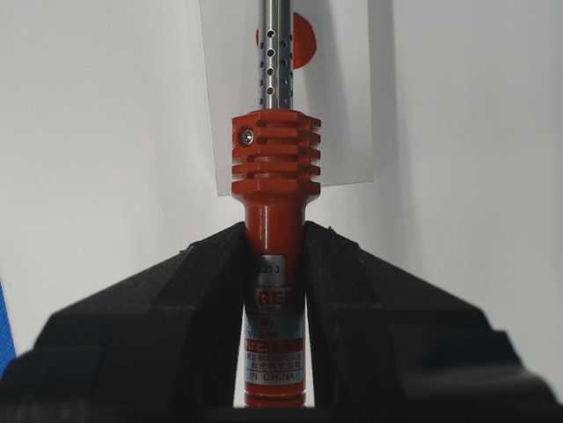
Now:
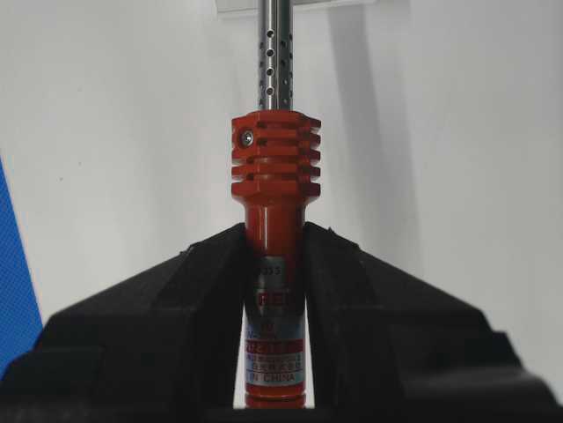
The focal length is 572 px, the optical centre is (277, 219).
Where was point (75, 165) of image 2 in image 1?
hidden
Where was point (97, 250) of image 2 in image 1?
hidden
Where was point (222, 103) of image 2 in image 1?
hidden
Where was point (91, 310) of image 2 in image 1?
on the gripper
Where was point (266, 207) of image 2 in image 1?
moved
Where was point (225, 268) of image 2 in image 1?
on the gripper
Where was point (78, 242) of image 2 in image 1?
hidden
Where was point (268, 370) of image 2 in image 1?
moved
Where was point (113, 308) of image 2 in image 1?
on the gripper
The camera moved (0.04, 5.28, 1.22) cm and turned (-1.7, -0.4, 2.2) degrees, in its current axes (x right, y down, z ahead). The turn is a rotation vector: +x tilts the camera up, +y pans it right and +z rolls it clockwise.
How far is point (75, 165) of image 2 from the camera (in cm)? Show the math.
In image 1: hidden, so can't triangulate
Depth ≈ 20.6 cm
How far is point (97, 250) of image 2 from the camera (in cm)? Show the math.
In image 1: hidden, so can't triangulate
Depth ≈ 21.4 cm
